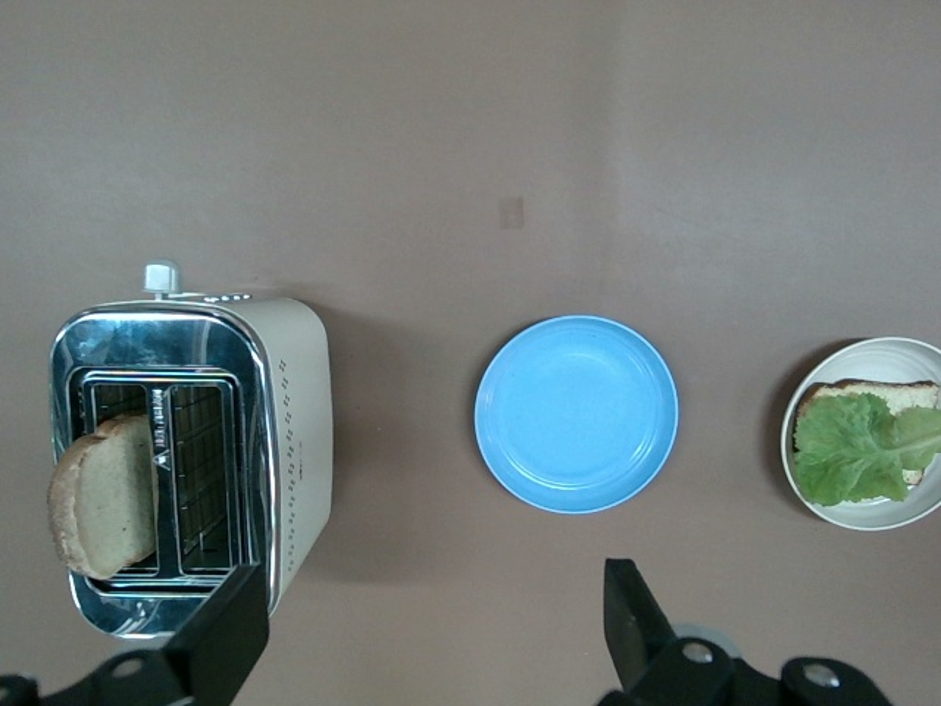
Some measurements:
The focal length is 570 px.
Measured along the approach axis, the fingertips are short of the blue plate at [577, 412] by four hundred five millimetres.
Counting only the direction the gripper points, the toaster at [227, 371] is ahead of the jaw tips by two hundred twenty-two millimetres.
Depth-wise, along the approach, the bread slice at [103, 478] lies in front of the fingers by two hundred seven millimetres.
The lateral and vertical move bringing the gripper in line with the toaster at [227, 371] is one hundred fifty-seven millimetres to the left and thirty-five millimetres up.
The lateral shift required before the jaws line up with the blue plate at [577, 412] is one hundred eleven millimetres to the right.
